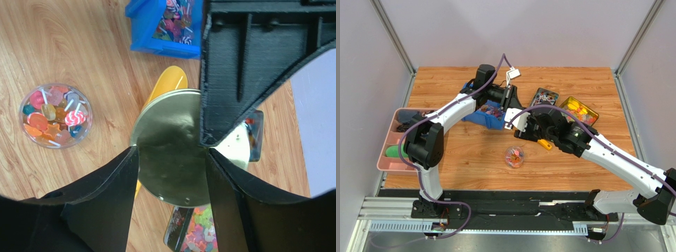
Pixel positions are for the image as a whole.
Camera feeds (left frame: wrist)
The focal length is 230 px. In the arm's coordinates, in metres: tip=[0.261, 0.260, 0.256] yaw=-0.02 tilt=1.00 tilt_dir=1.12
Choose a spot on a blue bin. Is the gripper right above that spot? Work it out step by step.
Blue bin: at (162, 48)
Spot straight below the gripper: (169, 150)
Error right in the picture ≈ 0.092 m (measured in the arm's xy plane; from this camera angle, the point appears left of the landing spot)
Error up in the picture ≈ 0.132 m
Picture right, in the arm's axes = (cos(yaw), sin(yaw)) = (cos(-0.02), sin(-0.02)) = (1.000, -0.020)
Picture up, in the arm's axes = (-sin(yaw), cos(yaw)) = (0.020, 1.000)
Move = error right * picture right + error up * picture up = 0.092 * (1.000, -0.020) + 0.132 * (0.020, 1.000) = (0.095, 0.130) m
Target = tip + move = (0.261, 0.260) + (0.095, 0.130) = (0.356, 0.390) m
Length of the move = sqrt(0.095^2 + 0.130^2) = 0.161 m
Lined up (within 0.02 m)? 0.161 >= 0.02, so no
